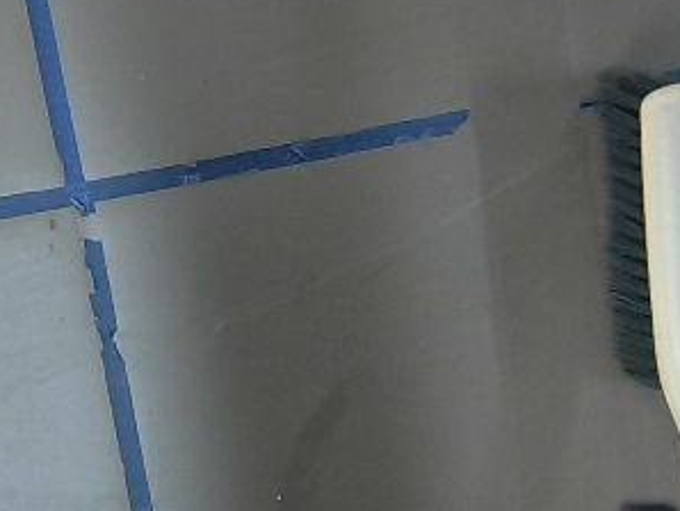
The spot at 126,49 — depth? approx. 47.0 cm
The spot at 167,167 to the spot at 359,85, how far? approx. 9.7 cm
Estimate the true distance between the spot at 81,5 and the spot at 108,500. approx. 23.4 cm
